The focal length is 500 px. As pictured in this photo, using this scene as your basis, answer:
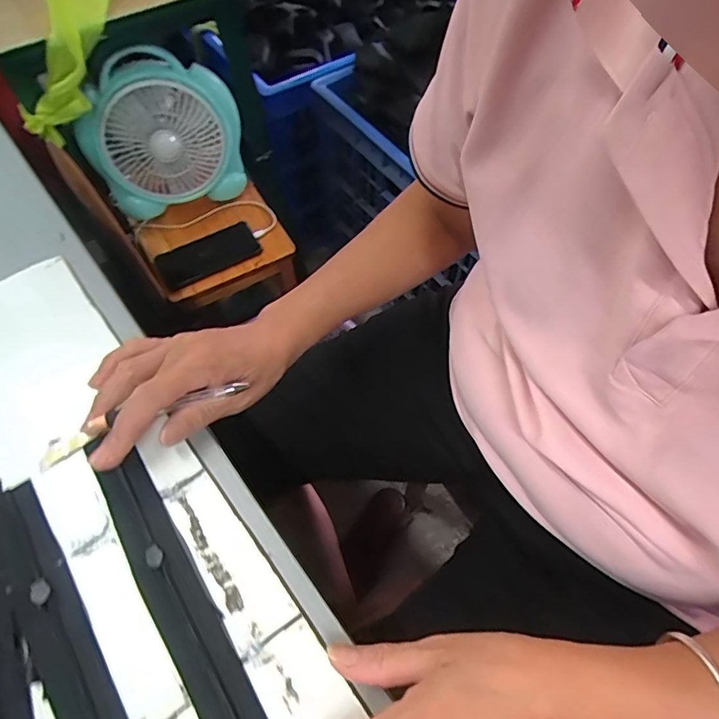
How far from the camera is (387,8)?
1265mm

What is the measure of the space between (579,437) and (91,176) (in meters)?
0.879

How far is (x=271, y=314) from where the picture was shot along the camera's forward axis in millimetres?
406

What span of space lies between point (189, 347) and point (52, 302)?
205 mm

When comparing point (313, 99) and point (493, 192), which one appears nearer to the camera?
point (493, 192)

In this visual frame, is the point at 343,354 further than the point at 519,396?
Yes

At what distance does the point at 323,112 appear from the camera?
3.437 feet

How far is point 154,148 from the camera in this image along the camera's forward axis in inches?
30.64

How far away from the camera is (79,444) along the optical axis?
0.347 metres

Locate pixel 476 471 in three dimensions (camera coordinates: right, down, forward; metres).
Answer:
(0.120, 0.114, 0.512)

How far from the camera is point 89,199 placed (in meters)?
0.624

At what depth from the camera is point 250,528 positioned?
329 millimetres

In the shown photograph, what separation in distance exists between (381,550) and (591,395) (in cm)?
83.5

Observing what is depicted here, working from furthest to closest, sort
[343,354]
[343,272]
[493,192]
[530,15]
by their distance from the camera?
[343,354]
[343,272]
[493,192]
[530,15]

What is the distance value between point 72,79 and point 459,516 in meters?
0.984

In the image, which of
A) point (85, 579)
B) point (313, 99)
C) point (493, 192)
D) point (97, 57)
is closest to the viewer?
point (493, 192)

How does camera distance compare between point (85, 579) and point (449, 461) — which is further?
point (449, 461)

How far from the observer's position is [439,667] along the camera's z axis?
0.859 feet

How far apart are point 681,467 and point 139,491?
1.032 feet

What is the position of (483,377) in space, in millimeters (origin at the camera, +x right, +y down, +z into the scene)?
(95, 14, 385)

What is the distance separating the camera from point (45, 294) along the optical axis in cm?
45.0

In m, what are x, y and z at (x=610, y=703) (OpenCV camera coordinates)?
(0.120, 0.164, 0.239)

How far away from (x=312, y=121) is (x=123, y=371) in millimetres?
855
